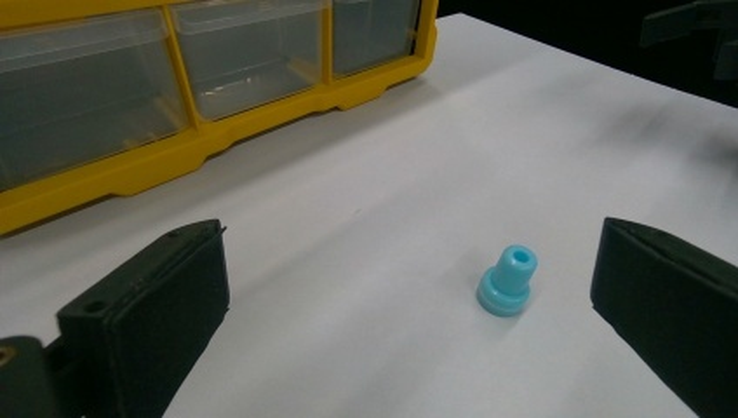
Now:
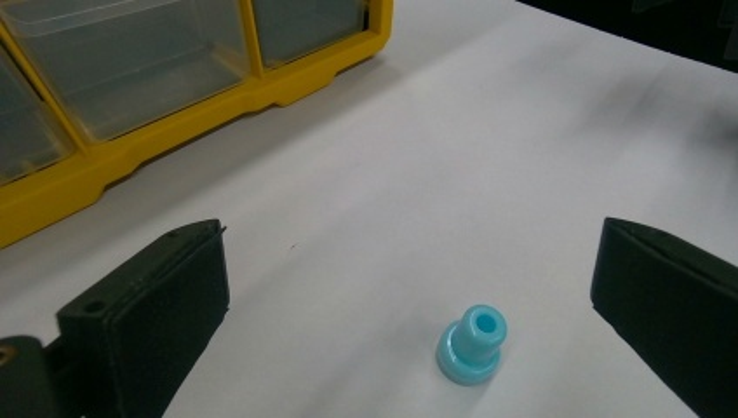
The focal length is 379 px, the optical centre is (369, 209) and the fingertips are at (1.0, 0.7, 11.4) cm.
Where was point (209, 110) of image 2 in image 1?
[288, 106]
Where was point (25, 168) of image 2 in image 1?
[150, 136]
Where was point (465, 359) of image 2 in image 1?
[502, 290]
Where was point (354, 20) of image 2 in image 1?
[402, 46]
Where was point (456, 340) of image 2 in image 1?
[496, 273]
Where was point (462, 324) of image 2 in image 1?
[501, 257]
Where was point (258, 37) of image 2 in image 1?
[332, 51]
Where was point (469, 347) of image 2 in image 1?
[506, 276]
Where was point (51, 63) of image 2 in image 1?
[190, 56]
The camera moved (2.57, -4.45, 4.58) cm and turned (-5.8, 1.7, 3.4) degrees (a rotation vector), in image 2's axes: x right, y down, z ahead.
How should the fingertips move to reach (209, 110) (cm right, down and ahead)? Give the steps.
Match in image 1: (288, 106)
Lens distortion: small
With the camera's turn undone = (288, 106) rotated by (5.8, -1.7, -3.4) degrees = (266, 68)
Parallax in x = 266 - 209 = 57 px
Pixels from centre = 266 - 369 = -103 px
Depth = (focal length · move right - pixels from centre · move ahead) / parallax = (379 · 2.57 - (-103) · 4.58) / 57 = (974.03 - (-471.74)) / 57 = 1445.77 / 57 = 25.4 cm
Right of the camera = (x - centre x) · depth / focal length = (209 - 369) · 25.4 / 379 = -10.7 cm
Down from the camera = (y - centre y) · depth / focal length = (110 - 209) · 25.4 / 379 = -6.6 cm
Offset = (right, down, depth) - fingertips = (-10.7, -6.6, 25.4) - (1.0, 0.7, 11.4) = (-11.7, -7.3, 14.0) cm
Is that point where the fingertips would close? no
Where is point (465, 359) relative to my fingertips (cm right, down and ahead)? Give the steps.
Match in image 1: (502, 290)
Lens distortion: small
With the camera's turn undone = (502, 290) rotated by (5.8, -1.7, -3.4) degrees = (491, 243)
Parallax in y = 243 - 359 = -116 px
Pixels from centre = 243 - 209 = 34 px
Depth = (focal length · move down - pixels from centre · move ahead) / parallax = (379 · (-4.45) - 34 · 4.58) / (-116) = (-1686.55 - 155.72) / (-116) = -1842.27 / (-116) = 15.9 cm
Right of the camera = (x - centre x) · depth / focal length = (465 - 369) · 15.9 / 379 = 4.0 cm
Down from the camera = (y - centre y) · depth / focal length = (359 - 209) · 15.9 / 379 = 6.3 cm
Offset = (right, down, depth) - fingertips = (4.0, 6.3, 15.9) - (1.0, 0.7, 11.4) = (3.0, 5.6, 4.5) cm
Is that point where the fingertips would close? no
